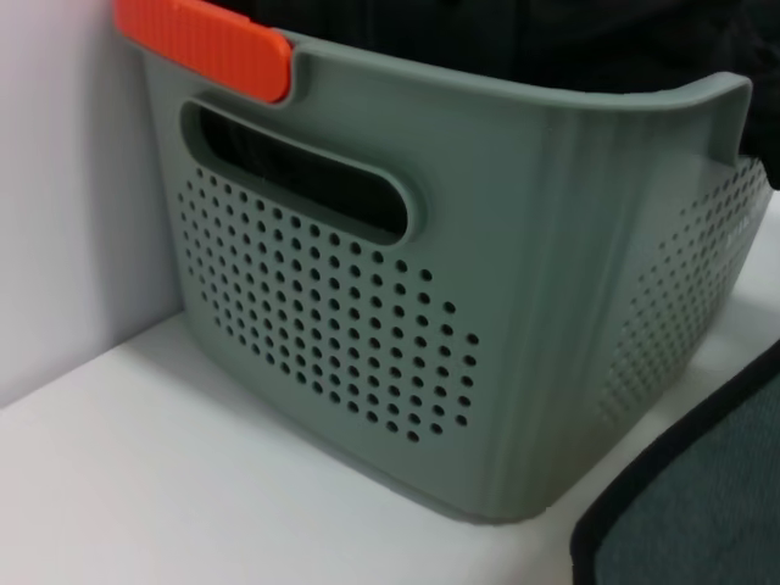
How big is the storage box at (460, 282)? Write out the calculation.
Actual size ≈ 29.4 cm
Edge pixels: (178, 255), (720, 308)
Size in the image = √((720 − 178)² + (308 − 255)²) = 545 px
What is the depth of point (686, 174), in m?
0.261
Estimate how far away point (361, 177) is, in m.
0.277
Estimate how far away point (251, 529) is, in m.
0.327
